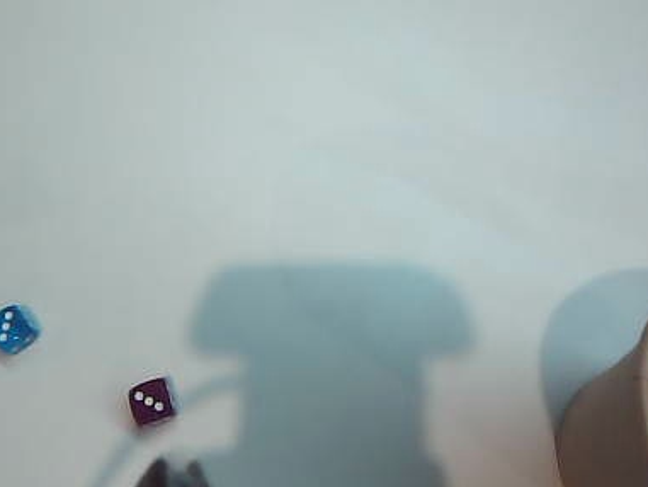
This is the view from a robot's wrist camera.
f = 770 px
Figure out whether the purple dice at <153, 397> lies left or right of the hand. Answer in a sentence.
From the hand's current position, the purple dice at <153, 397> is to the left.
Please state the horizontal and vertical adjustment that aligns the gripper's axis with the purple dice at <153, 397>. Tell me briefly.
You'd move 2.2 centimetres left and 10.2 centimetres down.
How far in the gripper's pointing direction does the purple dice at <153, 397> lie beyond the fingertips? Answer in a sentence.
Along the tool axis, the purple dice at <153, 397> sits beyond the tool tip by 10.0 centimetres.
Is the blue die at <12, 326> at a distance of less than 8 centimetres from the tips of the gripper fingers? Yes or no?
no
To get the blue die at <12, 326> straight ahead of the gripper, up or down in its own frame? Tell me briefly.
The gripper should go down.
